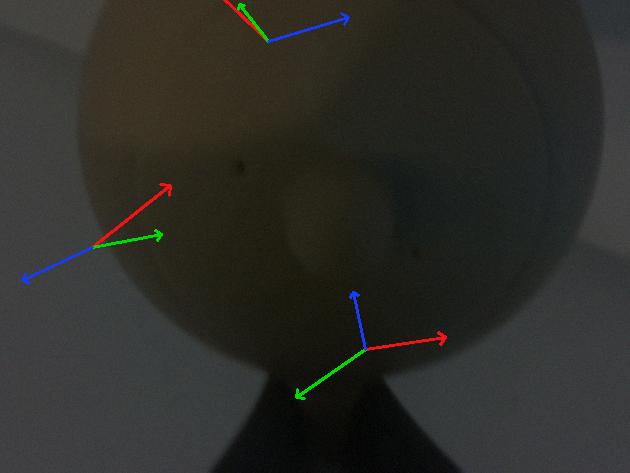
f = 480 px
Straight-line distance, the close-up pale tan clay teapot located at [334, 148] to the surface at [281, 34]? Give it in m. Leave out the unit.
0.020
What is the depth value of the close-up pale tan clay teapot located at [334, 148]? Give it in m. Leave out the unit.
0.081
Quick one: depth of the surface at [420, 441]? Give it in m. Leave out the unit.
0.083
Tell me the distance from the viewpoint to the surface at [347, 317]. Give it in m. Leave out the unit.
0.092
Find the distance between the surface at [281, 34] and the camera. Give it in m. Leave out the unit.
0.077
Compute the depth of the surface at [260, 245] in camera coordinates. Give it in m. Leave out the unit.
0.089
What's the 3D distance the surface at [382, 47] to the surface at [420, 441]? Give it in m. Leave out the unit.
0.065
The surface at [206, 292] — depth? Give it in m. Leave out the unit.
0.094
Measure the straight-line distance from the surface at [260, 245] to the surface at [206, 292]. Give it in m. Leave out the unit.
0.015
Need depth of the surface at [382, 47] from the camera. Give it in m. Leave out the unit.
0.077
